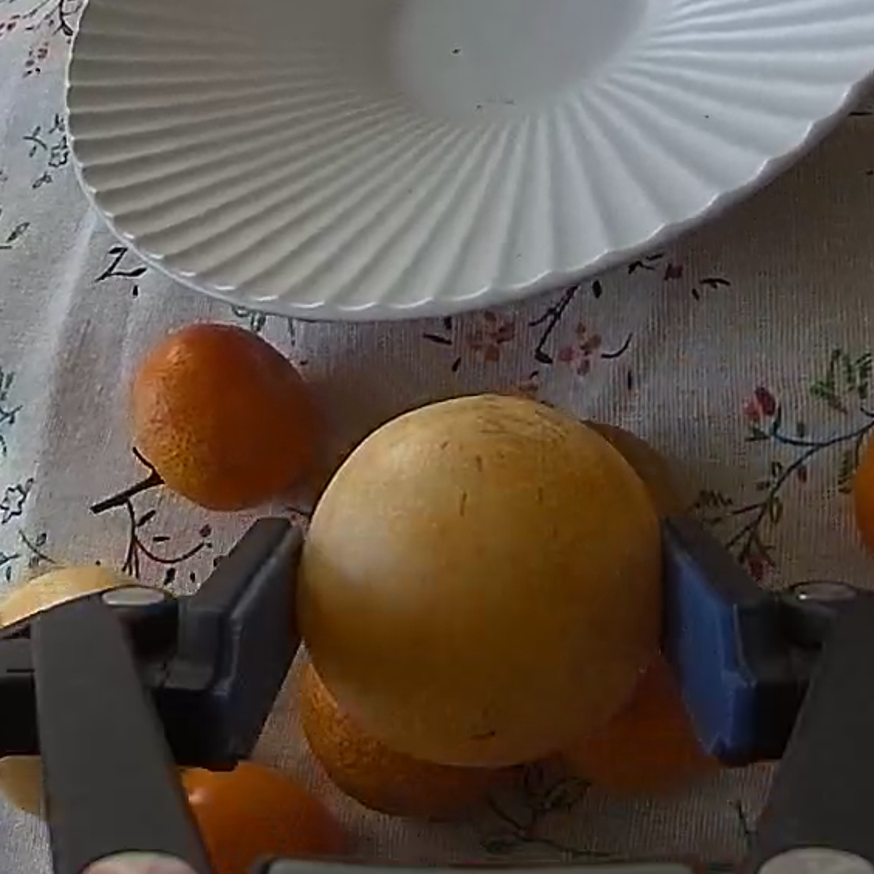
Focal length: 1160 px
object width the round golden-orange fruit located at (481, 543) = 4.1 cm
